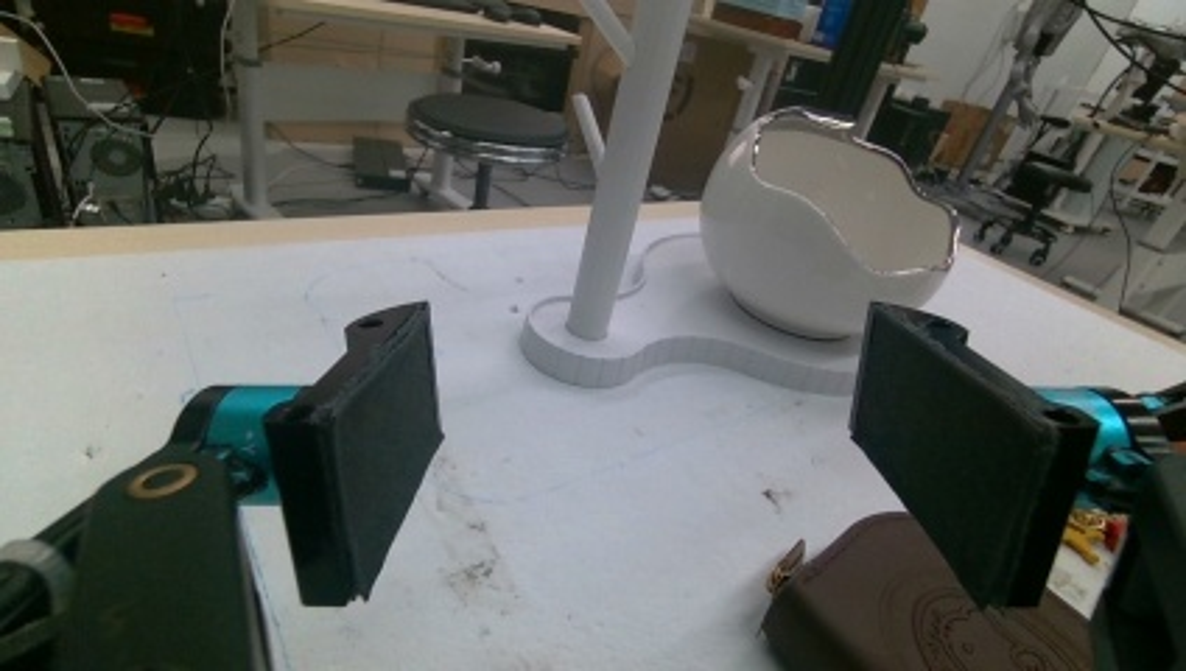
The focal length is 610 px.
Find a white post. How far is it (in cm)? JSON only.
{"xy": [655, 34], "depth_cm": 22.5}
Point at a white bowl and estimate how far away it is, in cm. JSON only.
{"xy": [829, 239], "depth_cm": 27.9}
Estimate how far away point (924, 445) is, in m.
0.088
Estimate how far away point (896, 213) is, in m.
0.358
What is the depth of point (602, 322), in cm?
28.4
